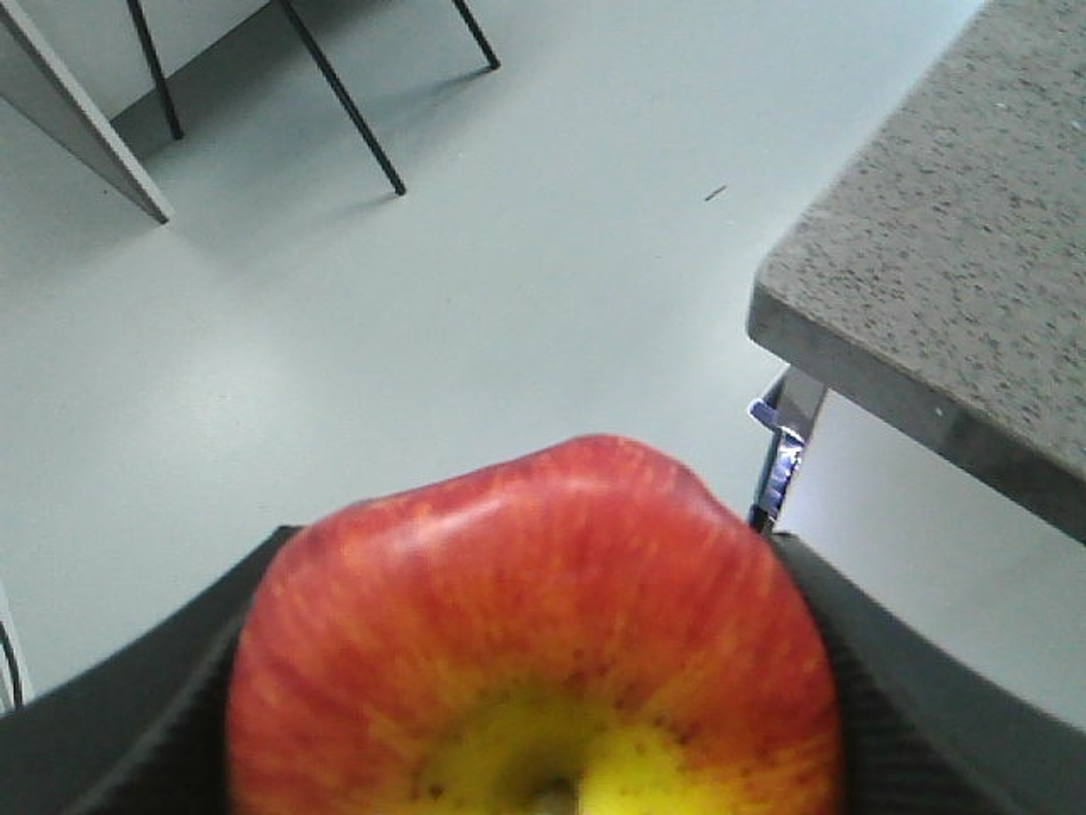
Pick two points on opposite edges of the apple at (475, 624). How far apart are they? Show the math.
Physical size: about 5.8 cm
Edges: (245, 624), (813, 624)
Size in the image = 813 - 245 = 568 px
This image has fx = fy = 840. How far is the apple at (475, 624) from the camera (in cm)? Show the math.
Depth = focal length * physical size / size in the image = 840 * 5.8 / 568 = 8.6 cm
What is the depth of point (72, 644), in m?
1.141
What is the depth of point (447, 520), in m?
0.086
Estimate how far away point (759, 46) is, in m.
1.523
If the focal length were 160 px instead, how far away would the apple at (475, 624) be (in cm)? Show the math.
Depth = focal length * physical size / size in the image = 160 * 5.8 / 568 = 1.6 cm
